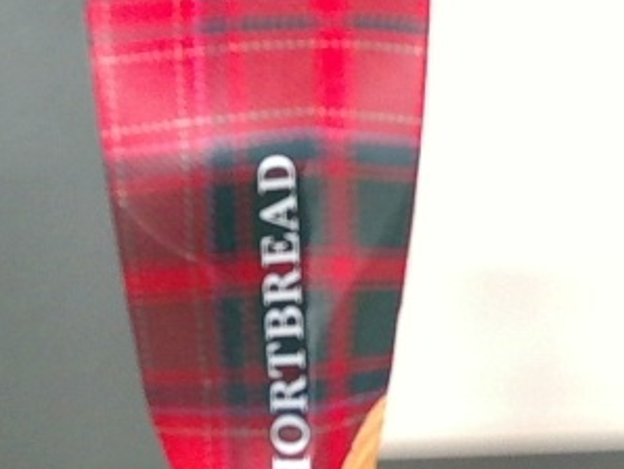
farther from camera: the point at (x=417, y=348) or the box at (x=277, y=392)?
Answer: the point at (x=417, y=348)
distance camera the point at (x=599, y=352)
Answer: 43.5 cm
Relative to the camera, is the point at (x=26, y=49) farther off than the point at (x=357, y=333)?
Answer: yes
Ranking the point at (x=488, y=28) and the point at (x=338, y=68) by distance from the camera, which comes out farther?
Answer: the point at (x=488, y=28)
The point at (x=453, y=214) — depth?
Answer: 41.3 cm
